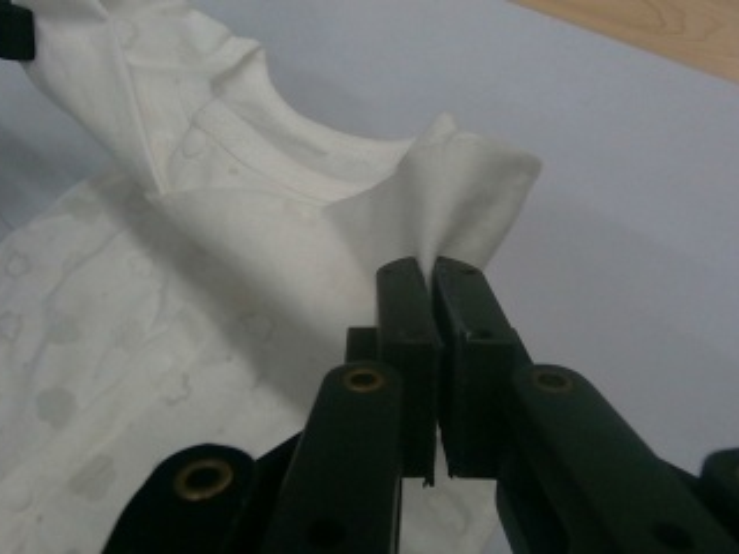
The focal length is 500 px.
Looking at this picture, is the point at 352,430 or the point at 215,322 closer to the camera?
the point at 352,430

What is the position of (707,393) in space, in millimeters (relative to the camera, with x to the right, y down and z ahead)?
(124, 43, 180)

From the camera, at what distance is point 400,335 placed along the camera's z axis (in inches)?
3.12

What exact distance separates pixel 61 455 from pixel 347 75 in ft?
0.773

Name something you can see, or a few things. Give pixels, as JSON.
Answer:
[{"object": "neckline", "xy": [273, 132]}]

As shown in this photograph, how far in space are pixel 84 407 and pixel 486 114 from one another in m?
0.233

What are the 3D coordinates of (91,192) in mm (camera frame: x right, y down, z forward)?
(-152, -46, 277)

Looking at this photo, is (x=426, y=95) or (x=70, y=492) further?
(x=426, y=95)

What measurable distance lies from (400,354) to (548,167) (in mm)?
190

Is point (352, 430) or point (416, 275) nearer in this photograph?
point (352, 430)

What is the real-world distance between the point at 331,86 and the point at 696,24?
0.744 ft

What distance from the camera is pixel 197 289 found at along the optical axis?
0.228 meters

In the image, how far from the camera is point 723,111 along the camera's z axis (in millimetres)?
239

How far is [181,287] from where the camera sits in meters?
0.233

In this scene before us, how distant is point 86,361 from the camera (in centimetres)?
22.6

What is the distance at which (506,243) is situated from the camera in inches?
8.71

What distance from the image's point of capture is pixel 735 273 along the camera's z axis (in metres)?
0.200

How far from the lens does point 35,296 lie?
0.814 feet
